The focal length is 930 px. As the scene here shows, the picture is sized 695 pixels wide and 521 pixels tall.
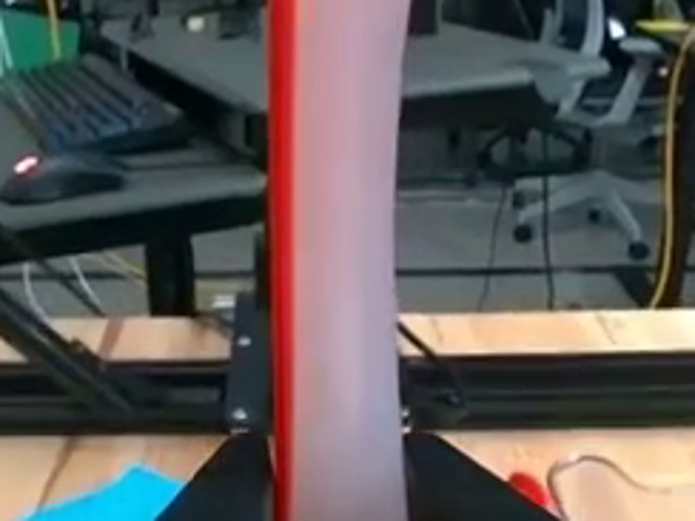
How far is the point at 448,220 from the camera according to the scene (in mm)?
3470

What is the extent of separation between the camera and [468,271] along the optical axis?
119.25 inches

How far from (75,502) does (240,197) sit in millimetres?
460

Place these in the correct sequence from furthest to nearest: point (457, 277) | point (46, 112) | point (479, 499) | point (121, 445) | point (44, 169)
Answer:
1. point (457, 277)
2. point (46, 112)
3. point (44, 169)
4. point (121, 445)
5. point (479, 499)

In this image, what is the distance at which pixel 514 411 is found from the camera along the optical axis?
0.63m

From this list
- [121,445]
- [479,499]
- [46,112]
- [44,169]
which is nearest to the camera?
[479,499]

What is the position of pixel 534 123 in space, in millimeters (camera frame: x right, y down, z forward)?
(202, -149, 1053)

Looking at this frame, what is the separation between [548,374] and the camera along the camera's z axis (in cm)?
67.8

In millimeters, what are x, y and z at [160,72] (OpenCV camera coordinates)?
(-230, -229, 1126)

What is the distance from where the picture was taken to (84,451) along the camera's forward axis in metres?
0.59

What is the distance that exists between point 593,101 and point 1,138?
7.711ft

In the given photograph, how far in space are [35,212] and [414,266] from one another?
7.527ft

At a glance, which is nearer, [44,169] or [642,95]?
[44,169]

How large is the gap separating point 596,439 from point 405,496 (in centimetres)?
56.3

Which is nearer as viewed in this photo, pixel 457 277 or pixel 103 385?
pixel 103 385

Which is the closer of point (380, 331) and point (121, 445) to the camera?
point (380, 331)

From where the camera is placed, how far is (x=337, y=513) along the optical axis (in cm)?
9.2

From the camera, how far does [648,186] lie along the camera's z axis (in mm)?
3477

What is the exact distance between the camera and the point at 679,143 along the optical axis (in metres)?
2.56

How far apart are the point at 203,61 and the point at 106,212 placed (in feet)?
1.08

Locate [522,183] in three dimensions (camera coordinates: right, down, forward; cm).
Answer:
(67.2, -29.5, 371.0)

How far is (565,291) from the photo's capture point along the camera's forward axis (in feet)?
9.57

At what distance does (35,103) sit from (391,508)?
112.8cm
